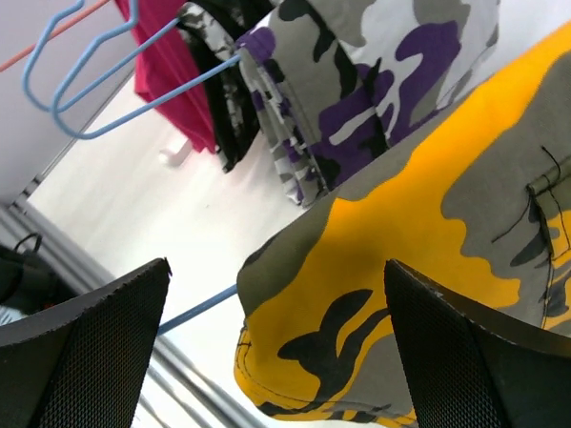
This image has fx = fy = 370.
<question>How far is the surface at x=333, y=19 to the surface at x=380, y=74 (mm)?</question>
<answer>63mm</answer>
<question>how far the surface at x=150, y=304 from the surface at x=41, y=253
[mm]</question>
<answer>609mm</answer>
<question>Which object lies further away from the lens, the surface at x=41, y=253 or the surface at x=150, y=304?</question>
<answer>The surface at x=41, y=253</answer>
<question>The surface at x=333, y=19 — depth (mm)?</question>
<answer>269mm</answer>
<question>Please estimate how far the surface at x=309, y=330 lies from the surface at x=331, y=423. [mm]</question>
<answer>257mm</answer>
